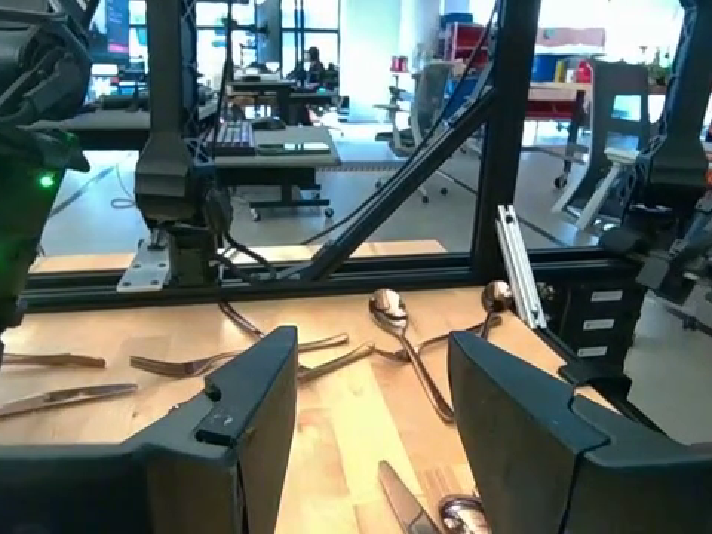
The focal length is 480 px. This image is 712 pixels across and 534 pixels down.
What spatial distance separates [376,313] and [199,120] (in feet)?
0.930

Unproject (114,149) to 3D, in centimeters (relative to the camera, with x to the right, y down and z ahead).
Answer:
(-50.0, -24.5, 97.7)

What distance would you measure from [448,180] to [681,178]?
3303 mm

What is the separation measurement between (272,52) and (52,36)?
3884 millimetres

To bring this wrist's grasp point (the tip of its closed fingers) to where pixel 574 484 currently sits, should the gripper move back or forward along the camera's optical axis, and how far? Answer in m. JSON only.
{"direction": "back", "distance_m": 0.047}

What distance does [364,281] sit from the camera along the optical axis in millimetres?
580

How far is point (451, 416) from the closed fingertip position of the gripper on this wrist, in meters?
0.297

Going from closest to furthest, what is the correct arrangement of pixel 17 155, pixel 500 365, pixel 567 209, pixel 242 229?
pixel 500 365 → pixel 17 155 → pixel 567 209 → pixel 242 229

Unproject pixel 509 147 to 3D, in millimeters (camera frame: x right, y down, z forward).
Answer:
(176, -137, 559)

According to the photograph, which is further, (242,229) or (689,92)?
(242,229)

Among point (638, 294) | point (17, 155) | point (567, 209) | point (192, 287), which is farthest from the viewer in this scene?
point (567, 209)

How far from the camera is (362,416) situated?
14.96 inches

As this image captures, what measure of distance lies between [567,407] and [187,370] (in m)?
0.403

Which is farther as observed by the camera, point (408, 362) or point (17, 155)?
point (408, 362)

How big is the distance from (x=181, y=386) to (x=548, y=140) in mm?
3949

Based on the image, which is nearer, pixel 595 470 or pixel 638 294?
pixel 595 470

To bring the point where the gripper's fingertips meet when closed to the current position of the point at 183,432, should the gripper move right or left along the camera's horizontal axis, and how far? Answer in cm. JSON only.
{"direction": "left", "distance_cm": 2.8}

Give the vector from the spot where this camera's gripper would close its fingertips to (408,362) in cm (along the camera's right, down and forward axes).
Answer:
(4.3, 7.0, 34.2)

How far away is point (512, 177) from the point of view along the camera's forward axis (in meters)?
0.573

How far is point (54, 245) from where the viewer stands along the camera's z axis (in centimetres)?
272.0

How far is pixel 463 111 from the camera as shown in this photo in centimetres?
54.4

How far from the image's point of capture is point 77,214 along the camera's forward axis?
3.261 meters

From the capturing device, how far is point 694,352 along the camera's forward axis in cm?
199.3

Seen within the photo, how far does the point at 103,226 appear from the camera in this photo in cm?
304.6

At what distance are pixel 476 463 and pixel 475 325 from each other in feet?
1.435

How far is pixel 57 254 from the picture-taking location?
261.7 cm

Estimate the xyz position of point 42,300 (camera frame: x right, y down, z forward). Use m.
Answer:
(-0.346, 0.037, 0.514)
